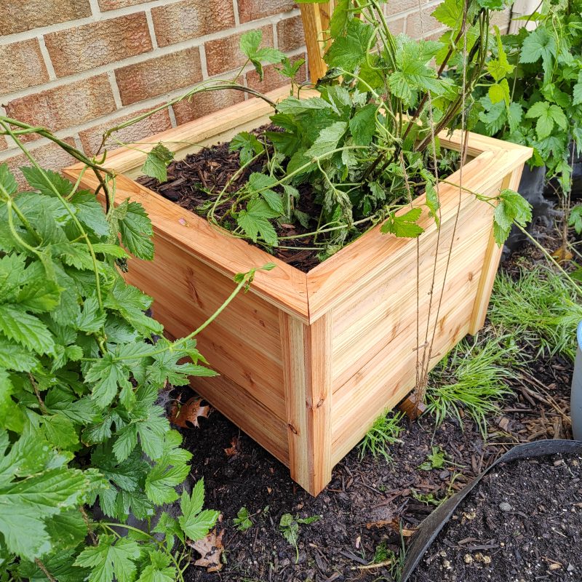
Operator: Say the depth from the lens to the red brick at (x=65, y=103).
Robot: Somewhere near 1.51 meters.
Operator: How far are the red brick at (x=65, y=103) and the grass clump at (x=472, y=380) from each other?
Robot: Around 0.98 meters.
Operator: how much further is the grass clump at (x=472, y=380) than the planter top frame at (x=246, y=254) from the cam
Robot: It's 0.40 meters deeper.
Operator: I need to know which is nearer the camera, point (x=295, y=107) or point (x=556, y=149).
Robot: Point (x=295, y=107), it seems.
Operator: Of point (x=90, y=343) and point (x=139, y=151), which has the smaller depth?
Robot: It's point (x=90, y=343).
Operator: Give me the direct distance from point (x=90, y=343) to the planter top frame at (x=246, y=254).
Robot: Roughly 0.31 meters in a straight line.
